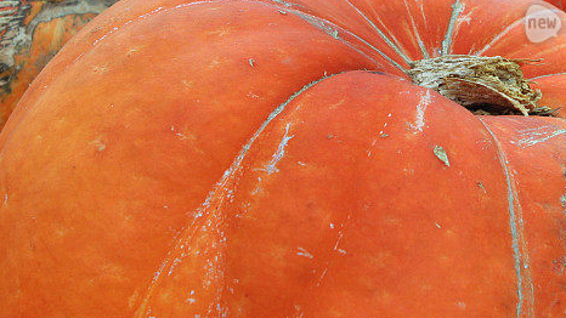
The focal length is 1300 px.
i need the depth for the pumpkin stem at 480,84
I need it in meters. Roughly 0.967 m.
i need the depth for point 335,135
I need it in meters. Roughly 0.894 m.
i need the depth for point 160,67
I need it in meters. Roughly 0.931 m.
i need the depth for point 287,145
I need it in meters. Roughly 0.893 m.
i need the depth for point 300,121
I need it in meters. Roughly 0.903 m.
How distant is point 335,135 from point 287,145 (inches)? Around 1.3 in, point to point.
